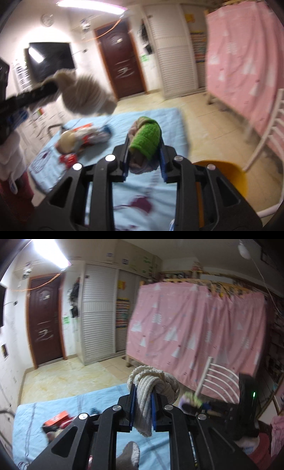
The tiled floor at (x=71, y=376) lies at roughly 160 centimetres from the camera.
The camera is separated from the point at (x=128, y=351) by 192 centimetres.
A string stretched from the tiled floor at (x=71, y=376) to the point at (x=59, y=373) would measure 31 centimetres.
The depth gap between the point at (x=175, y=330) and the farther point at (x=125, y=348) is 130 centimetres.
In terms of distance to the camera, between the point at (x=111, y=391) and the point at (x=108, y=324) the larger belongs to the point at (x=108, y=324).
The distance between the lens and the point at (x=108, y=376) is 173 centimetres.
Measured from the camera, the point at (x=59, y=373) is 160 centimetres away.
